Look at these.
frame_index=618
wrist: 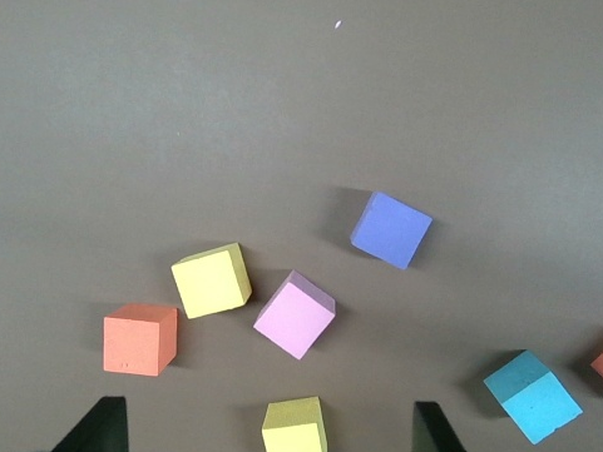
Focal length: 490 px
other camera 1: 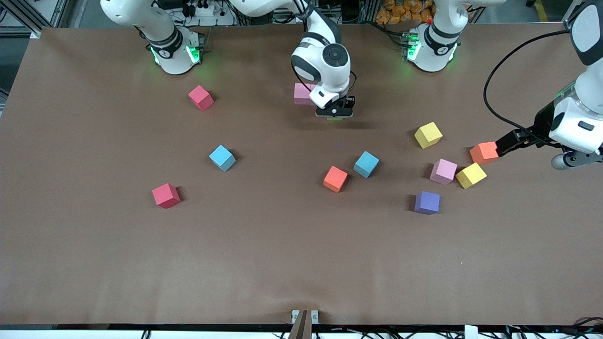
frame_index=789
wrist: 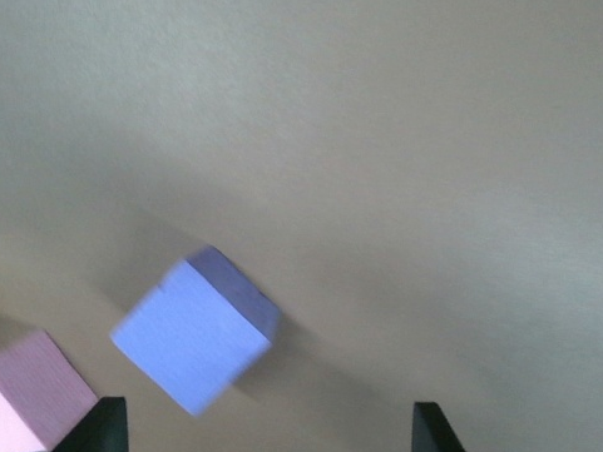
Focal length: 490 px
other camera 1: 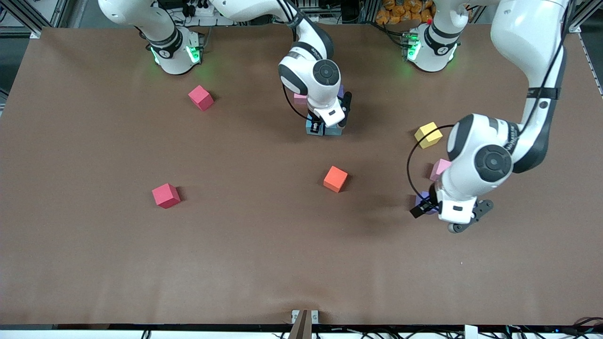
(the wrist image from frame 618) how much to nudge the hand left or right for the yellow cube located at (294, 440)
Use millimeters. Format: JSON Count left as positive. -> {"left_mm": -4}
